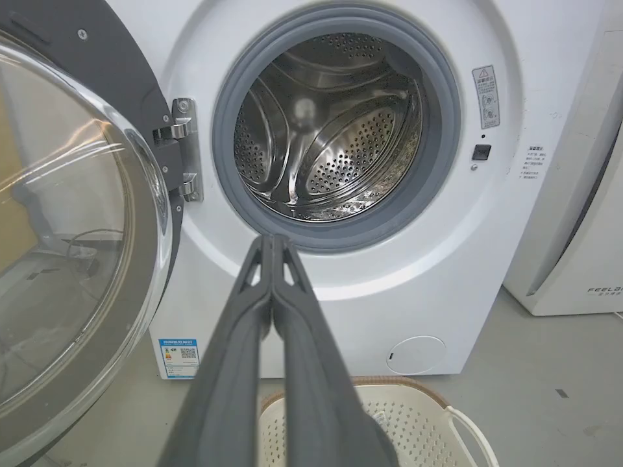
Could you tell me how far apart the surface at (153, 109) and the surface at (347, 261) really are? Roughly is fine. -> 358 mm
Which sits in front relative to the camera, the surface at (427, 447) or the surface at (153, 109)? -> the surface at (153, 109)
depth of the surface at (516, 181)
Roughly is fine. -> 473 mm
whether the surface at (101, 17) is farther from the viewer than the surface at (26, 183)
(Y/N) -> Y
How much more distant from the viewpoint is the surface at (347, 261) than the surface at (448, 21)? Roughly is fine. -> 151 mm
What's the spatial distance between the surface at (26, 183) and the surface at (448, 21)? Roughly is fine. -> 467 mm
